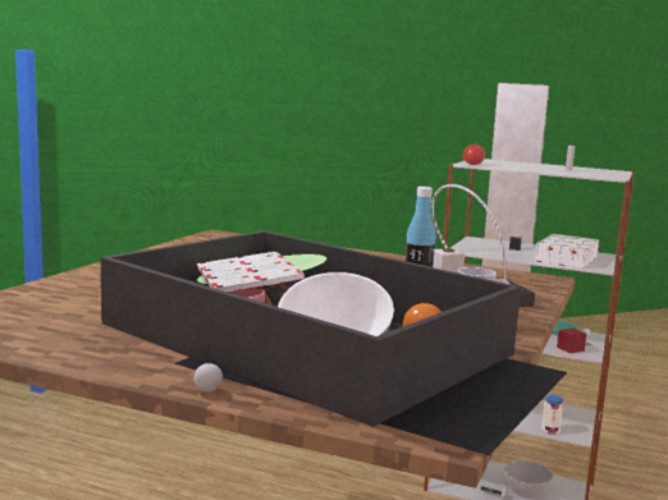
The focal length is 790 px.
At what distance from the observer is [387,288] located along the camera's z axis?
1.468 metres

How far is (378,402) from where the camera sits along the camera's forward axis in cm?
102.3

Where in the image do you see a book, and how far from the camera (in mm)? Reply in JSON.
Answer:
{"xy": [248, 271], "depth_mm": 1360}

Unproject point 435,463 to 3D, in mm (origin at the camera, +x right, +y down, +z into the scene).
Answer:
(124, 260, 949)

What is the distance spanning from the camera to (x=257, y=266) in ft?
4.572

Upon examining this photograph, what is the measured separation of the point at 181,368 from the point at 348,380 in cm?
29.8

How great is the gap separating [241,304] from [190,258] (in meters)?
0.387

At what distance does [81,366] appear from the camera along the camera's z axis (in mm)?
1193

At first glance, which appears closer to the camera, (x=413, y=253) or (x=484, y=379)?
(x=484, y=379)

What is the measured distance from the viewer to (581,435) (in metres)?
2.548

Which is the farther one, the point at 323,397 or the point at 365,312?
the point at 365,312

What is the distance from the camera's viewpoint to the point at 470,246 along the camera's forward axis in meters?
2.662

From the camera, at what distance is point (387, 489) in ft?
8.957

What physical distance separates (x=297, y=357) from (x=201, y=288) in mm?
209

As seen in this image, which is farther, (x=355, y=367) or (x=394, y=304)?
(x=394, y=304)

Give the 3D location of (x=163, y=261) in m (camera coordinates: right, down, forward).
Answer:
(-0.316, 0.021, 1.462)

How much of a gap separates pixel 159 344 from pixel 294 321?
12.42 inches

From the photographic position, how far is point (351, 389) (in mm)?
1041

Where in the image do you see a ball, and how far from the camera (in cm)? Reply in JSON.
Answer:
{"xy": [207, 377], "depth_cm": 109.7}
